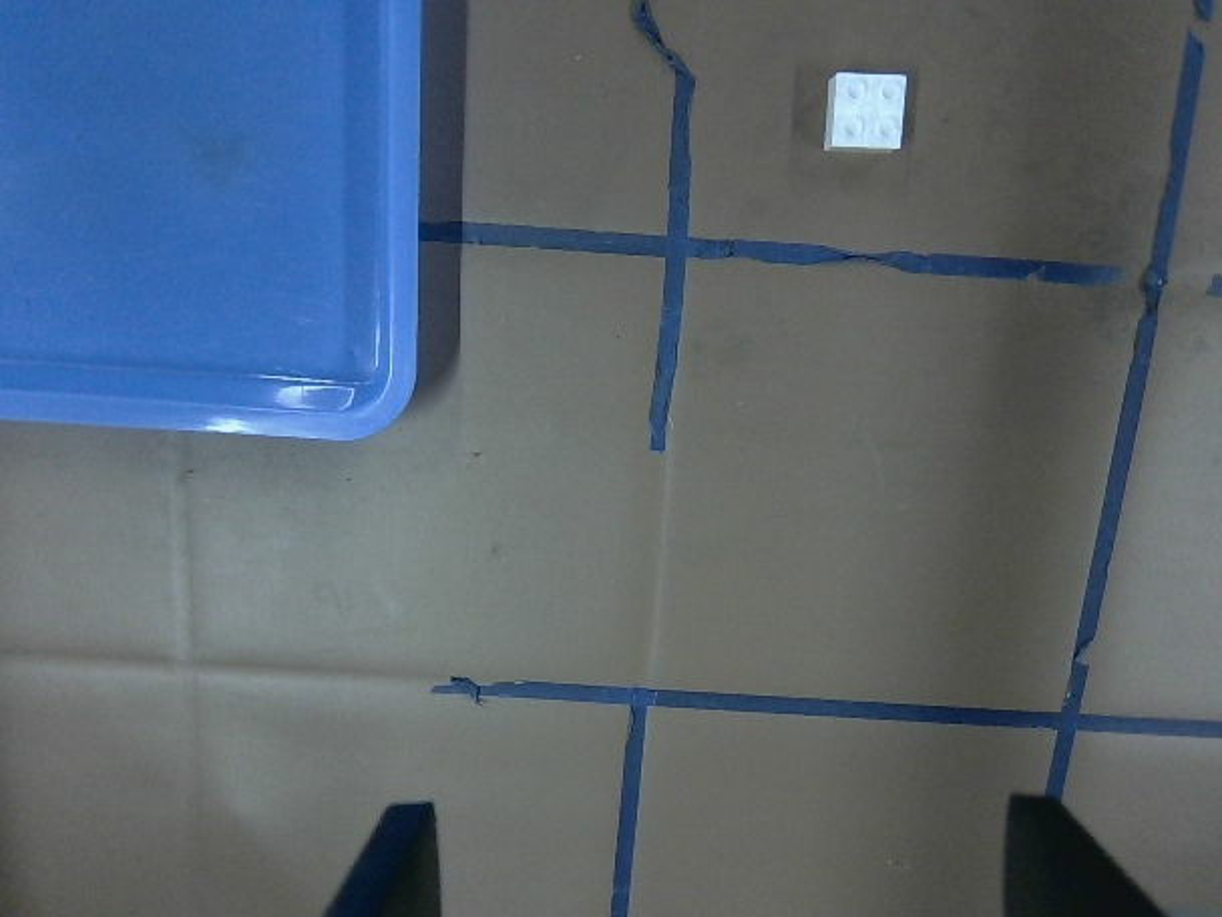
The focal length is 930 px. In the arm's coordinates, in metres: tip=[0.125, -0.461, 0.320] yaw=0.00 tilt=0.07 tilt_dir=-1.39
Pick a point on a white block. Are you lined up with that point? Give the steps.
White block: at (865, 101)
Going straight down, the gripper lands at: (664, 483)
Gap right in the picture ≈ 0.093 m
Gap up in the picture ≈ 0.179 m
Picture right, in the arm's axes = (cos(yaw), sin(yaw)) = (cos(0.00), sin(0.00)) = (1.000, 0.000)
Picture up, in the arm's axes = (-sin(yaw), cos(yaw)) = (0.000, 1.000)
Move = gap right · picture right + gap up · picture up = 0.093 · (1.000, 0.000) + 0.179 · (0.000, 1.000) = (0.093, 0.179) m
Goal = tip + move = (0.125, -0.461) + (0.093, 0.179) = (0.218, -0.282) m
Length of the move = √(0.093² + 0.179²) = 0.202 m
Lined up (within 0.02 m)? 0.202 ≥ 0.02, so no
